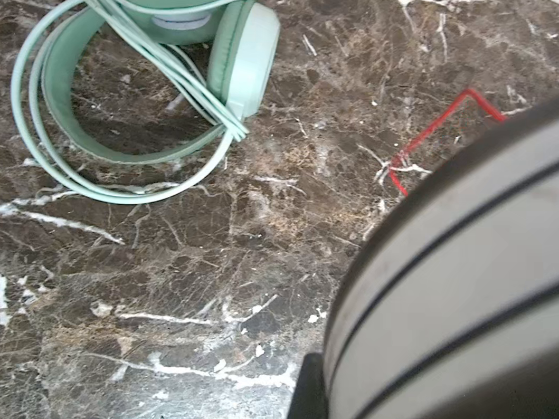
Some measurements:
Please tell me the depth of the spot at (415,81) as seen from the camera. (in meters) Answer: 0.445
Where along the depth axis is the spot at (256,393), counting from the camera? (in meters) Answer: 0.387
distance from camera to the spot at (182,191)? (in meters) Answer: 0.373
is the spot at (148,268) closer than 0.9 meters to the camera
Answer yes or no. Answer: yes
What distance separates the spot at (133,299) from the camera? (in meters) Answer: 0.362
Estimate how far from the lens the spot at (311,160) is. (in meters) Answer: 0.406
